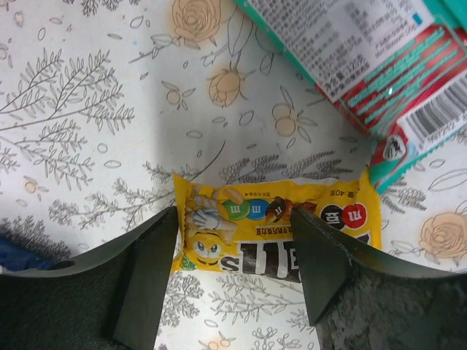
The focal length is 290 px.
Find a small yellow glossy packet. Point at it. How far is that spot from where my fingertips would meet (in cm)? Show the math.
Where the fingertips would meet: at (234, 214), depth ~ 14.9 cm
Small yellow glossy packet: at (236, 229), depth ~ 14.5 cm
Forward = object depth - fingertip depth = 14.5 - 14.9 = -0.4 cm
Right of the fingertips ~ 0.1 cm
Down from the fingertips ~ 0.7 cm
Total distance = sqrt(forward**2 + right**2 + down**2) = sqrt((-0.4)**2 + 0.1**2 + 0.7**2) = 0.8 cm
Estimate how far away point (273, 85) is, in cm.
14.9
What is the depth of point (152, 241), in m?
0.107
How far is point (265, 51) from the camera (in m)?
0.146
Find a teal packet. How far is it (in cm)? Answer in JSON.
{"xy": [387, 60], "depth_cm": 11.5}
